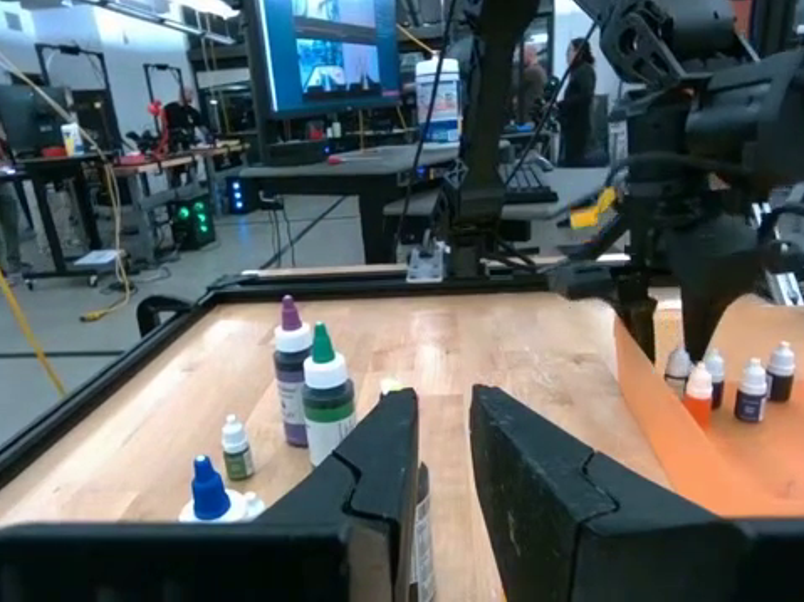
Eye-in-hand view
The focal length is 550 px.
fingertip distance (the orange-tipped bottle located at column 697, row 386) (m) ... 0.395
